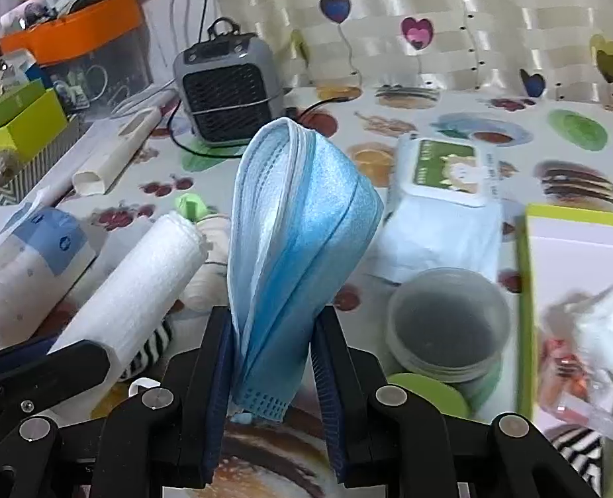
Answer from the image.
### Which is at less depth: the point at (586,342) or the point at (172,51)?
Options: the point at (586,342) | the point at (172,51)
the point at (586,342)

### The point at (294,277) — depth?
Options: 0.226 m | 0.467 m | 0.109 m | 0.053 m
0.109 m

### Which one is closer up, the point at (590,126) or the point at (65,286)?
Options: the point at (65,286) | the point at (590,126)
the point at (65,286)

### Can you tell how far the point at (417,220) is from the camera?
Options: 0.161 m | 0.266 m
0.266 m

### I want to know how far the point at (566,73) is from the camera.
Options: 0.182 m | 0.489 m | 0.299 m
0.489 m

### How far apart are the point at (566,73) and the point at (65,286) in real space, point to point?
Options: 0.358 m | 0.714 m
0.714 m

